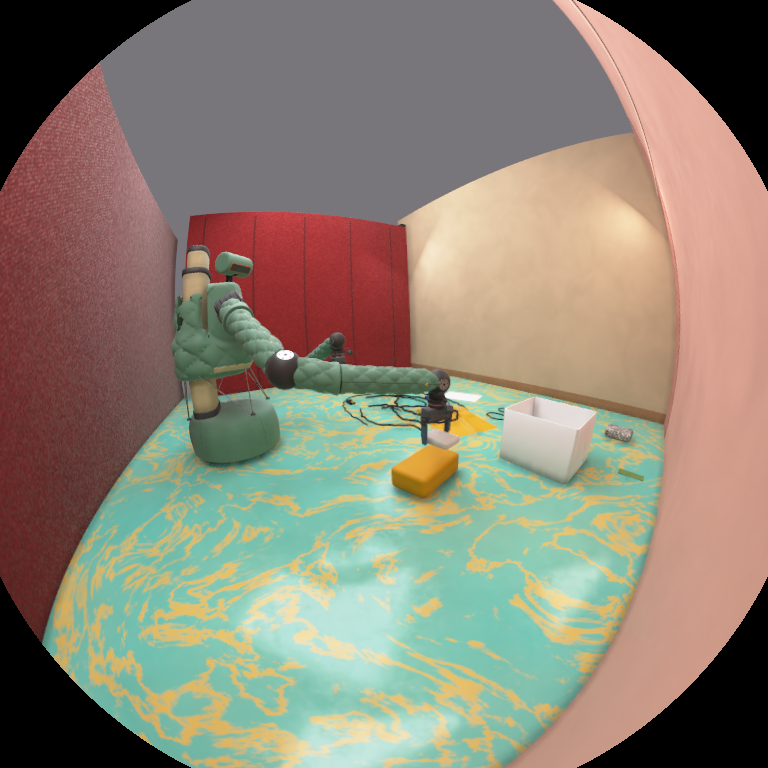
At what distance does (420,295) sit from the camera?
10.914 ft

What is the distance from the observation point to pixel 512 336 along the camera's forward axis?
2.237 m

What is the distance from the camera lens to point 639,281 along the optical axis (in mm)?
1097

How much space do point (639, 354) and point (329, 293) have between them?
3158 mm

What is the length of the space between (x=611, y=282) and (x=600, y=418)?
40.26 inches

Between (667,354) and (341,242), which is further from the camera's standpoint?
(341,242)

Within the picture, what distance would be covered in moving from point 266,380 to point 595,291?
3304 mm

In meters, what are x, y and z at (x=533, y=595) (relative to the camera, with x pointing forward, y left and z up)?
(0.392, -0.352, -0.498)

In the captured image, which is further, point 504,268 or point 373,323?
point 373,323

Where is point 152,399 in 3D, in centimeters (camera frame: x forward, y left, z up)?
(145.4, 181.2, -12.1)

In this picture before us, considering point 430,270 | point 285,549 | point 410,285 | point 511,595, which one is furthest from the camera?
point 410,285

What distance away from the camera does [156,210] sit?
4.029ft

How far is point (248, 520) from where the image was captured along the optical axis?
708 mm

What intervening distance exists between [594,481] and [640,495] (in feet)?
0.745

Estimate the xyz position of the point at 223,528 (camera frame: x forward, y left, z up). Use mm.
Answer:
(647, 530, -477)

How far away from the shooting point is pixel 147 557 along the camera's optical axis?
422mm

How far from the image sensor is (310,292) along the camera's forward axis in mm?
2815

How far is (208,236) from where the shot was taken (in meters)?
2.066

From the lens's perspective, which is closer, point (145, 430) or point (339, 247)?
point (145, 430)

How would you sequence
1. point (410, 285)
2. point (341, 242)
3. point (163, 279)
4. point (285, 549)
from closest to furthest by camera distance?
point (285, 549) < point (163, 279) < point (341, 242) < point (410, 285)

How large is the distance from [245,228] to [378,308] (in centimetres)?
196.9

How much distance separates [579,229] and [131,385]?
3.458m

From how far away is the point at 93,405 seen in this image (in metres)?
0.653
